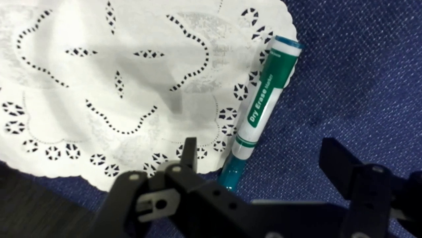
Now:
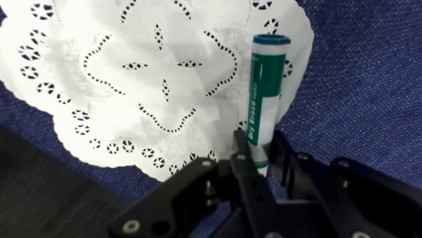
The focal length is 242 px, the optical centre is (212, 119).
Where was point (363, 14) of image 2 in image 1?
out of view
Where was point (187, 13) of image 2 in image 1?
out of view
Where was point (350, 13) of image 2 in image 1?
out of view
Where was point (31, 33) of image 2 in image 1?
out of view
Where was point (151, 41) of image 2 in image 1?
[102, 22]
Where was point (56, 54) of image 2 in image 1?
out of view
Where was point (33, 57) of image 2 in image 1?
out of view
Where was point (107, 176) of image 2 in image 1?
[47, 186]
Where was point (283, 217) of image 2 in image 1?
on the gripper
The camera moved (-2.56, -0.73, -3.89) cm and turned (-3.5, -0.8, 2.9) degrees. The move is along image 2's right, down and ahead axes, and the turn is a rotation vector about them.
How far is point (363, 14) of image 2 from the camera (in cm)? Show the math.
Same point in image 1: out of view, so can't triangulate
Depth by eye: about 20.3 cm
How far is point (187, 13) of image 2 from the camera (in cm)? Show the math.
Same point in image 1: out of view, so can't triangulate
Depth by eye: about 19.3 cm
